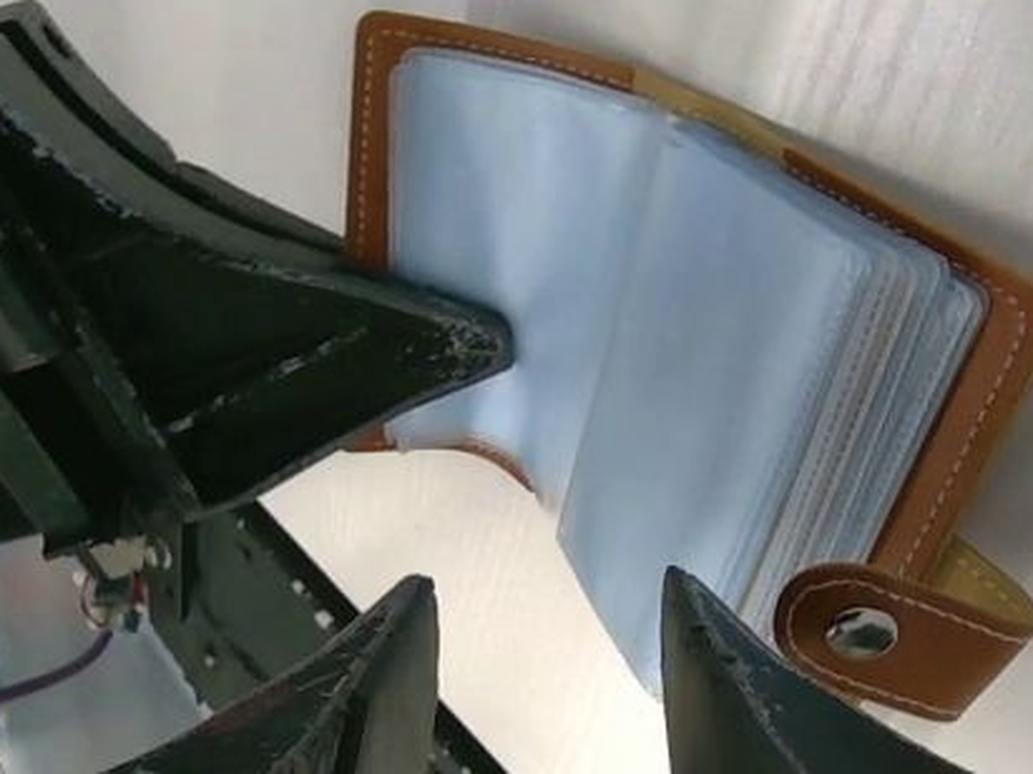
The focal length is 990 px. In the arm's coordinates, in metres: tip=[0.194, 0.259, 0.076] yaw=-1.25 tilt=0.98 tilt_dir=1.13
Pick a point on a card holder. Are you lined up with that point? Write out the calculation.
Card holder: at (762, 390)
Where the gripper would land if it went straight down: (703, 539)
Error right in the picture ≈ 0.010 m
Error up in the picture ≈ 0.028 m
Picture right, in the arm's axes = (cos(yaw), sin(yaw)) = (cos(-1.25), sin(-1.25)) = (0.315, -0.949)
Picture up, in the arm's axes = (-sin(yaw), cos(yaw)) = (0.949, 0.315)
Move = error right × picture right + error up × picture up = 0.010 × (0.315, -0.949) + 0.028 × (0.949, 0.315) = (0.030, -0.001) m
Goal = tip + move = (0.194, 0.259) + (0.030, -0.001) = (0.224, 0.258) m
Length of the move = √(0.030² + (-0.001)²) = 0.030 m
Lined up (within 0.02 m)? 0.030 ≥ 0.02, so no
